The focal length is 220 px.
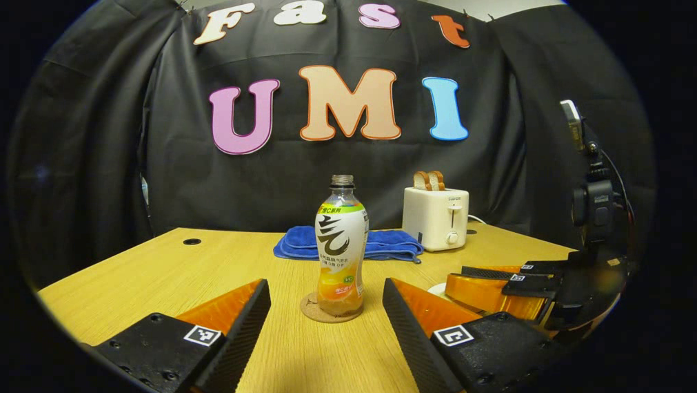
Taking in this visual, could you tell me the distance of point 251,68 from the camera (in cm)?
66.7

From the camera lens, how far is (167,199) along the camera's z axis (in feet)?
1.966

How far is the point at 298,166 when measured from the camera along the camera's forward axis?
0.709m

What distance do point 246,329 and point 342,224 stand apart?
0.508 ft

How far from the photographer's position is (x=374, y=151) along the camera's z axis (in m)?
0.727

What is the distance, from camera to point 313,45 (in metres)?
0.688

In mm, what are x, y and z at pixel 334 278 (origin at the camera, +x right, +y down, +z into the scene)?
(-15, 110, 244)

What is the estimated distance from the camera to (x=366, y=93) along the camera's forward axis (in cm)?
70.6

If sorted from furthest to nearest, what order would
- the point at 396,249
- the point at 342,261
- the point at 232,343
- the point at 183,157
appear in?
the point at 183,157, the point at 396,249, the point at 342,261, the point at 232,343

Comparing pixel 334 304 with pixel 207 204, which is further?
pixel 207 204

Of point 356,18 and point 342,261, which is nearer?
point 342,261

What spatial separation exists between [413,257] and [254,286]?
0.389 meters

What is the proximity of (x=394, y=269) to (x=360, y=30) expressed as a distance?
40.80 inches

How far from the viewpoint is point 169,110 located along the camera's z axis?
1.846ft

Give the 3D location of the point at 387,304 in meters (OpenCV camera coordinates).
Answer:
(0.029, 0.087, 0.138)

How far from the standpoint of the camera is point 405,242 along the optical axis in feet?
1.638

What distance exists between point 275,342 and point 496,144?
37.66 inches
